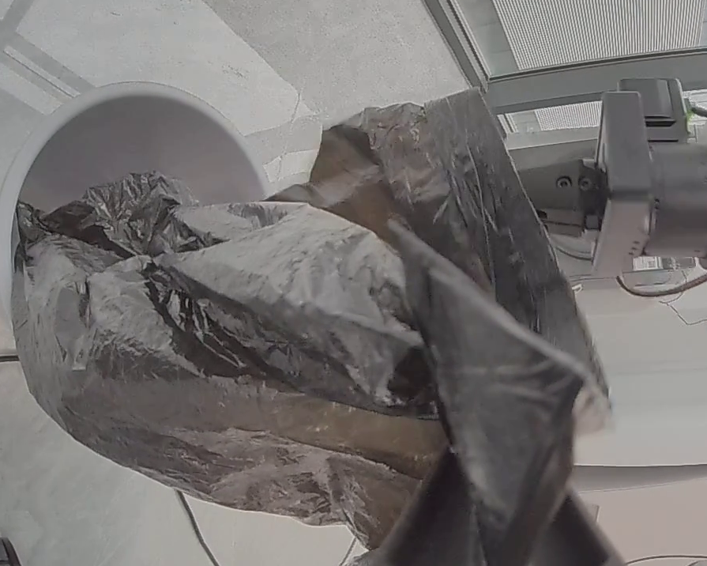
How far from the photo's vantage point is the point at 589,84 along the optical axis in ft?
4.33

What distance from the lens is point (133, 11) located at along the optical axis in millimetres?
462

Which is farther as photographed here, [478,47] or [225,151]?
[478,47]

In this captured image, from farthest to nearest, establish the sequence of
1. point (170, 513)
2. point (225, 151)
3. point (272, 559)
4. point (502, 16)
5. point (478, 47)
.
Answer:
point (478, 47)
point (502, 16)
point (272, 559)
point (170, 513)
point (225, 151)

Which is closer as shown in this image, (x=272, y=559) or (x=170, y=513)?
(x=170, y=513)

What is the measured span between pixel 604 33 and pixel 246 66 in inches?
53.86

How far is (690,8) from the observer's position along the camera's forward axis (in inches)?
35.49

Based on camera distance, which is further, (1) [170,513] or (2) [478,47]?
(2) [478,47]

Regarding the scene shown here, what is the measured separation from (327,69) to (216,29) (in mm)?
284

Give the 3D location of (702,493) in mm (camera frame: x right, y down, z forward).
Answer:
(980, 710, 898)

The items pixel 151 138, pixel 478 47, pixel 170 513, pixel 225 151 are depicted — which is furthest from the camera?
pixel 478 47

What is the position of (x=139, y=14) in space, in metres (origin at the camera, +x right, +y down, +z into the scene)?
(-0.308, -0.329, 0.470)

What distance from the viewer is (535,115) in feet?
5.34

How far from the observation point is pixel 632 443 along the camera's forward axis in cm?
104.4

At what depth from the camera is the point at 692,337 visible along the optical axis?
1.52 metres

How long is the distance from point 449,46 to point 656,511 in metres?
1.78

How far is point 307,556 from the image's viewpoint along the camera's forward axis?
28.95 inches

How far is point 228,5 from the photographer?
0.58m

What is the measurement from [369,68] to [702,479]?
1504 millimetres

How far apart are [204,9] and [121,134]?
0.44 m

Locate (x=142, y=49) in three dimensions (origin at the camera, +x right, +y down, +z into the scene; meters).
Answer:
(-0.296, -0.284, 0.484)

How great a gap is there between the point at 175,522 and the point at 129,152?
1.643ft

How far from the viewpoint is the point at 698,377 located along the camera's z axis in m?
1.50
